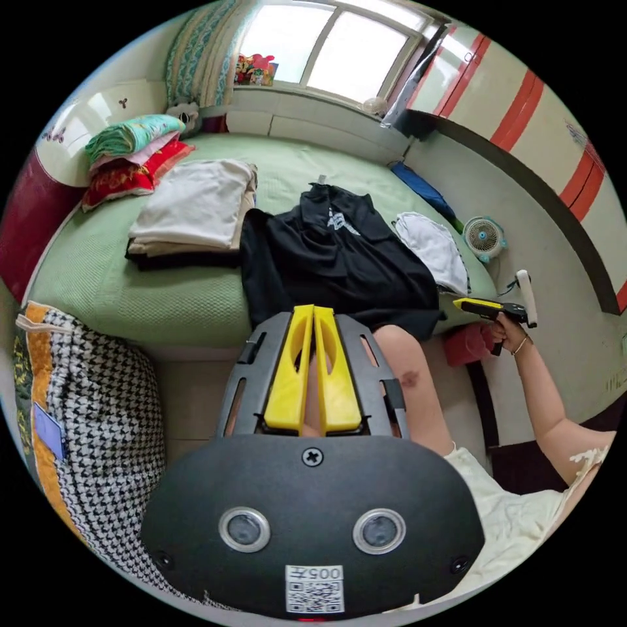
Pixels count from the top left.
In this picture, how far from the camera is the point at x=365, y=171?
Answer:
101.9 cm.
In this picture, how far from the camera is the point at x=430, y=177?
Answer:
113.9 cm.
In this picture, how far from the camera is the point at x=467, y=389?
Answer:
101.2 cm.
In this picture, how far from the camera is the point at x=397, y=318?
Answer:
42.2 cm.
